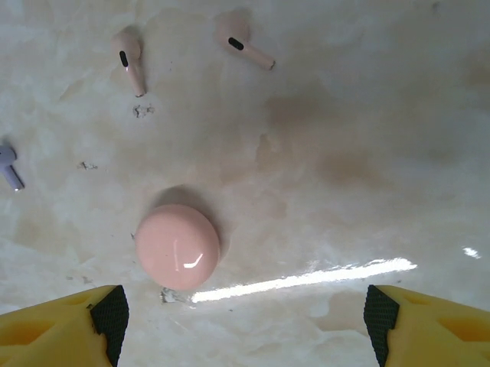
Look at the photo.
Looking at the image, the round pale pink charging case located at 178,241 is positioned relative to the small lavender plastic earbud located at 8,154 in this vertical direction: down.
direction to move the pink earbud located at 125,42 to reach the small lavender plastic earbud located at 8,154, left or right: left
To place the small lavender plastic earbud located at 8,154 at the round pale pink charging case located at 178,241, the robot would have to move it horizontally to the right in the image.
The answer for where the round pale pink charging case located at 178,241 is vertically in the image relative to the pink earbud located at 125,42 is down.
